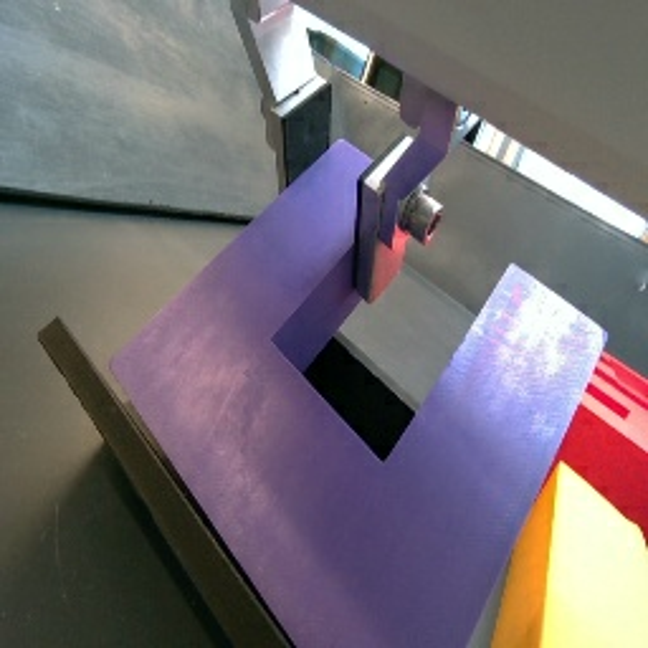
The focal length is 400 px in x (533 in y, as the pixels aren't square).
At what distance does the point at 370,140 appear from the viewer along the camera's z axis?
593 mm

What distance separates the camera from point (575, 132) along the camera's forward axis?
0.083 m

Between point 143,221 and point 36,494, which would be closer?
point 36,494

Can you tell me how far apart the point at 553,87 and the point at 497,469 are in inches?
3.70

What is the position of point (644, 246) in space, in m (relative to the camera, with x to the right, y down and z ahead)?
(0.375, -0.066, 0.448)

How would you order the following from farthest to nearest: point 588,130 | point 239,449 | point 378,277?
point 378,277 → point 239,449 → point 588,130

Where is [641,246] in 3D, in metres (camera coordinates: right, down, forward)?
(0.373, -0.066, 0.449)

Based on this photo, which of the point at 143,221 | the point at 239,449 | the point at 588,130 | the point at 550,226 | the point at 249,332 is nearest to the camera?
the point at 588,130

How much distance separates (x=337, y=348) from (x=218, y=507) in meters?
0.059

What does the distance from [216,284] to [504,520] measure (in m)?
0.134

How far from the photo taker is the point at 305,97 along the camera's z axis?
0.191 meters

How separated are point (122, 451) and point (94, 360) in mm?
88

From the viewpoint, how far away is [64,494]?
0.116 m

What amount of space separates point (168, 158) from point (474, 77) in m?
0.272

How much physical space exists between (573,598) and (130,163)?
306 mm

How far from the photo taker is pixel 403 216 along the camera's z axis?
0.565ft

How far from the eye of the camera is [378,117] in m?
0.590

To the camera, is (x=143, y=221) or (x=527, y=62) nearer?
(x=527, y=62)

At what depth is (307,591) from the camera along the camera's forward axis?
12.3cm

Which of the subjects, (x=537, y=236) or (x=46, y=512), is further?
(x=537, y=236)

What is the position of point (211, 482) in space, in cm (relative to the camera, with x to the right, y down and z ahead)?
(-3.7, 4.2, 13.9)

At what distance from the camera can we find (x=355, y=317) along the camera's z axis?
0.330 metres

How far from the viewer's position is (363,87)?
605 millimetres
